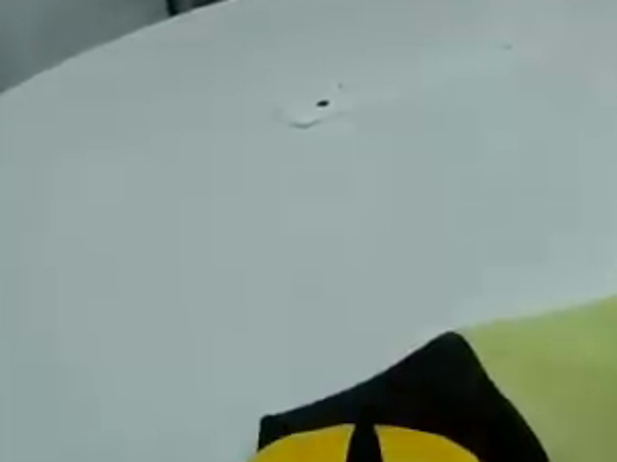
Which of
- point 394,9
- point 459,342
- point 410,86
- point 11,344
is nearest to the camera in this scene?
point 459,342

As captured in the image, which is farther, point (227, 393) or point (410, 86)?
point (410, 86)

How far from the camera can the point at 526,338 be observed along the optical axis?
144 millimetres

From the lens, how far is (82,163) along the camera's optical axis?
0.334m

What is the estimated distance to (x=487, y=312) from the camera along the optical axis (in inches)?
6.63

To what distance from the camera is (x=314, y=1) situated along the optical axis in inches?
25.15

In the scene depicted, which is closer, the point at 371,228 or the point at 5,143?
the point at 371,228

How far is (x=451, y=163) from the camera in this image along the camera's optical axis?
0.249 m

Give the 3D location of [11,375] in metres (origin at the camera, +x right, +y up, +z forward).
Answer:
(-0.161, -0.074, 0.181)

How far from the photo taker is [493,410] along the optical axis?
0.117 m

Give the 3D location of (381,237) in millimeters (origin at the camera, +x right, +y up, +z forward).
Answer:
(36, -3, 213)

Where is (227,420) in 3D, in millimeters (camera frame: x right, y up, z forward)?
(-33, -72, 153)

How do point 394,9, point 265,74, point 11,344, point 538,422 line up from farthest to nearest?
point 394,9 > point 265,74 > point 11,344 > point 538,422

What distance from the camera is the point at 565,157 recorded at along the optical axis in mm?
239

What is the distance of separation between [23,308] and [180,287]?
110 millimetres

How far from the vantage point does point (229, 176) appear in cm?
27.6

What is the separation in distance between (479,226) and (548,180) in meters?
0.064

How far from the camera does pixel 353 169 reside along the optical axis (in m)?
0.258

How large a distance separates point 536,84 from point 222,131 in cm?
26.5

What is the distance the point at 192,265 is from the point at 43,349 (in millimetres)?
96

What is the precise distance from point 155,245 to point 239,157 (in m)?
0.088

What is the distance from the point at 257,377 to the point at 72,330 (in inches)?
4.29

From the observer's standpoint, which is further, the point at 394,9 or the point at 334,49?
the point at 394,9
